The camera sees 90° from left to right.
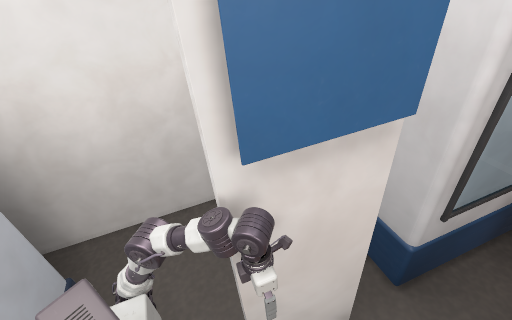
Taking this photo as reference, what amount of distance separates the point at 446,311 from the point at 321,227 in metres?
1.62

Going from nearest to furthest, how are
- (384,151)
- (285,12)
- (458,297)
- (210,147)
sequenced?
(285,12)
(210,147)
(384,151)
(458,297)

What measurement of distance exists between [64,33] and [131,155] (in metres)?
0.96

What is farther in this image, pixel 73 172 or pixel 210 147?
pixel 73 172

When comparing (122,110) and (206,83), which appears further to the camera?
(122,110)

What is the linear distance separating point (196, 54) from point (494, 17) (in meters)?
1.14

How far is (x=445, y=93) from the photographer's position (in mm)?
1166

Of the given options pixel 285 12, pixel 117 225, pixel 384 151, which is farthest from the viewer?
pixel 117 225

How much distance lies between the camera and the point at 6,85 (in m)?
1.66

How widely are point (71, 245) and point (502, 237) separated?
380.5 cm

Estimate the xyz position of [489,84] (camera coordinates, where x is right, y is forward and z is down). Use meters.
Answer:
(0.932, 1.031, -0.301)

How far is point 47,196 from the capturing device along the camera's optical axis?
6.976 feet

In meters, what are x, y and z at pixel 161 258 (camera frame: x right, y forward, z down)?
(-0.222, 0.607, 0.231)

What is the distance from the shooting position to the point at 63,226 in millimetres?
2319

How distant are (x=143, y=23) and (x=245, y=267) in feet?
5.98

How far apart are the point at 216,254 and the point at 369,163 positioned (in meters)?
0.48

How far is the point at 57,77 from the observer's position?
1.73 meters

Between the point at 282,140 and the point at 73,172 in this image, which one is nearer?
the point at 282,140

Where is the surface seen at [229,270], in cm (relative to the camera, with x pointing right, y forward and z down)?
(-21.6, 210.3, 90.0)

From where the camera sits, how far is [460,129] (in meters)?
1.16

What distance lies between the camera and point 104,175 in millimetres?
2210

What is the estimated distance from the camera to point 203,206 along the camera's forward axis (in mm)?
2723

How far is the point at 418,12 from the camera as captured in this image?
0.44 metres
